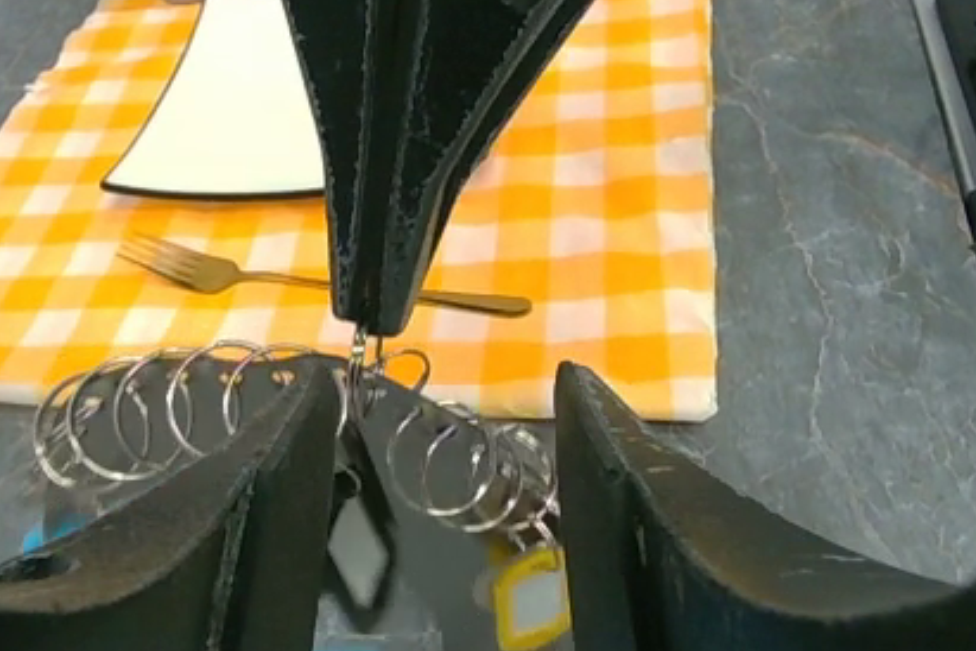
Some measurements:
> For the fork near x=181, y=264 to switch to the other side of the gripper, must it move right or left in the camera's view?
right
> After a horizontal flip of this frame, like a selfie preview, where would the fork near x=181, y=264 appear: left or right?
right
